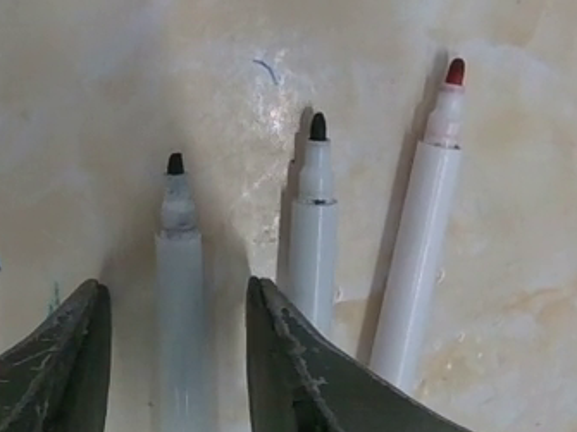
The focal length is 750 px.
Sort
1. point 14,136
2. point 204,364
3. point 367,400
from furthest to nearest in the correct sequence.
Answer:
point 204,364 > point 14,136 > point 367,400

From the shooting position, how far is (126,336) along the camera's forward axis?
153mm

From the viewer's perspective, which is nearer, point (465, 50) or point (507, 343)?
point (465, 50)

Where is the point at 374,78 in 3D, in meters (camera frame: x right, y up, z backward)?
(0.017, 0.028, -0.152)

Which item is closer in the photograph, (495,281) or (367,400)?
(367,400)

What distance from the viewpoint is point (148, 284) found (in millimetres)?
152

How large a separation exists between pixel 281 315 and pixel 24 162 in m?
0.059

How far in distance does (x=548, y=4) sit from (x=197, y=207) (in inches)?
3.25

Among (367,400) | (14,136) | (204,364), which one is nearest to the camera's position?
(367,400)

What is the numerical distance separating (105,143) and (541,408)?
11.9cm

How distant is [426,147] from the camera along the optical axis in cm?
15.4

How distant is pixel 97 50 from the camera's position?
0.136 metres

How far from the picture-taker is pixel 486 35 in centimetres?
15.5

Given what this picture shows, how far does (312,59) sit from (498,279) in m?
0.066

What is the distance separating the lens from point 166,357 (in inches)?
6.05

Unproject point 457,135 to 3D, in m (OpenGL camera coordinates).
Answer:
(0.034, 0.017, -0.156)

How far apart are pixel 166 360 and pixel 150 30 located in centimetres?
6.7

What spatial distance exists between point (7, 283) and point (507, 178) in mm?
107

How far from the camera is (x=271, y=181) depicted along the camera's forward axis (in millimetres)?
152

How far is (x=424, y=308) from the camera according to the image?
0.160 metres

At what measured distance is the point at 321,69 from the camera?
14.8 centimetres

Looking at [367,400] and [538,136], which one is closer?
[367,400]

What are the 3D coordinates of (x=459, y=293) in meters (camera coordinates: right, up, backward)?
(0.037, -0.017, -0.170)
